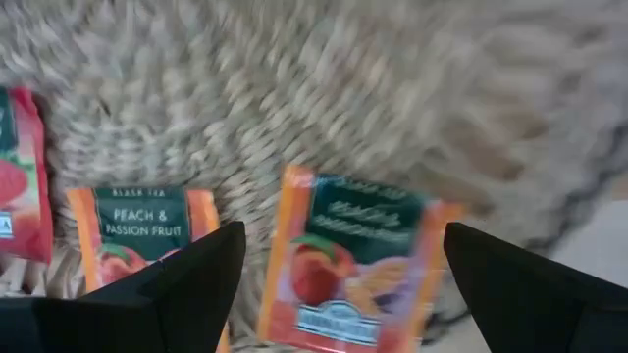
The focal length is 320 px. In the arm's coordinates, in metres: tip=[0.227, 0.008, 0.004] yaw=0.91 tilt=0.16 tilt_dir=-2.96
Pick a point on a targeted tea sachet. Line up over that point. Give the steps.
Targeted tea sachet: pixel (349, 260)
Where the gripper would land: (346, 223)
Error right in the picture ≈ 0.001 m
Error up in the picture ≈ -0.014 m
Picture right, in the arm's axes = (cos(yaw), sin(yaw)) = (cos(0.91), sin(0.91)) = (0.614, 0.790)
Picture up, in the arm's axes = (-sin(yaw), cos(yaw)) = (-0.790, 0.614)
Move = error right · picture right + error up · picture up = 0.001 · (0.614, 0.790) + (-0.014) · (-0.790, 0.614) = (0.012, -0.008) m
Goal = tip + move = (0.227, 0.008) + (0.012, -0.008) = (0.239, 0.000) m
Distance to move = √(0.012² + (-0.008)²) = 0.014 m
Lined up to begin with (within 0.02 m)? 0.014 < 0.02, so yes
